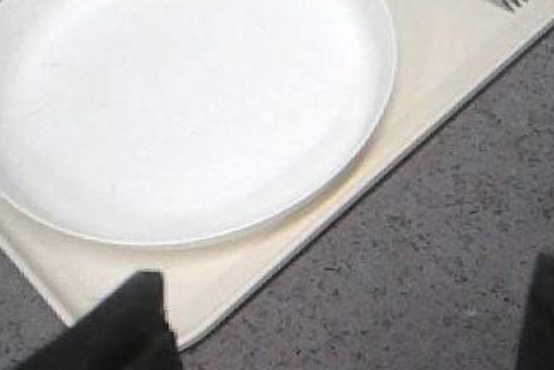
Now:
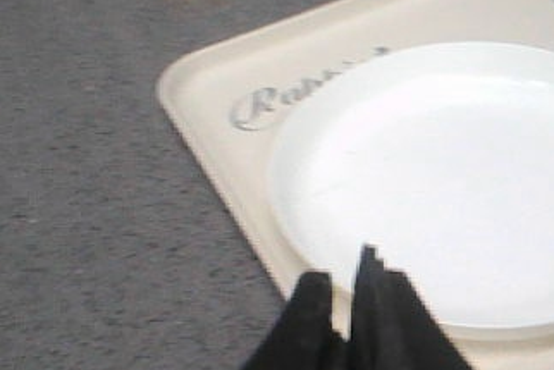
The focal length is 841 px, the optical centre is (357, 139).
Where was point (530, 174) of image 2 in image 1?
[243, 53]
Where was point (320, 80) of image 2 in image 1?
out of view
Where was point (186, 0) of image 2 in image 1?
out of view
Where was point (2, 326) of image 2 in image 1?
out of view
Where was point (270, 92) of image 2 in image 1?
out of view
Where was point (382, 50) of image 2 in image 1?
out of view
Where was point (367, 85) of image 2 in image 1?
out of view
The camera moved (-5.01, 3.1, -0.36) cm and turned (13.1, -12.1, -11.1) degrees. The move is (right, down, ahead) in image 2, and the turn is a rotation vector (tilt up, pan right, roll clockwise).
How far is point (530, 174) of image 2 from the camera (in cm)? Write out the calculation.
Match in image 1: (243, 53)
Lens distortion: small
Without the rotation = (243, 53) rotated by (-13.1, 12.1, 11.1) degrees = (421, 243)
Parallax in x = 421 - 530 = -109 px
Pixels from centre = 421 - 357 = 64 px
Depth = (focal length × move right - pixels from centre × move ahead) / parallax = (841 × (-5.01) - 64 × (-0.36)) / (-109) = (-4213.41 - (-23.04)) / (-109) = -4190.37 / (-109) = 38.4 cm
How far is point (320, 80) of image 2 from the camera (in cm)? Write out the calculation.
Match in image 1: out of view, so can't triangulate
Depth by eye ≈ 46.3 cm
